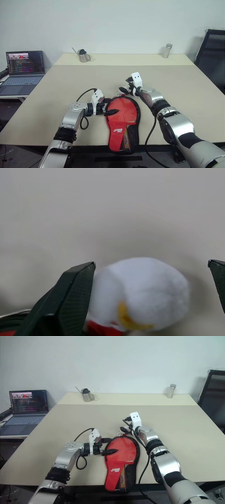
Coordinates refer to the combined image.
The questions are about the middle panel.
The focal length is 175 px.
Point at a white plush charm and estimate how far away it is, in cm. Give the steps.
Location: (142, 291)
Opposite edges: (139, 257), (139, 330)
Span in pixels = 330 - 257 = 73 px
True span ≈ 4.4 cm
Depth = focal length × true span / span in pixels = 175 × 4.4 / 73 = 10.5 cm
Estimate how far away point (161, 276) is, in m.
0.104
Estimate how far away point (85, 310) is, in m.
0.086
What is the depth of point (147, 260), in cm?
11.3
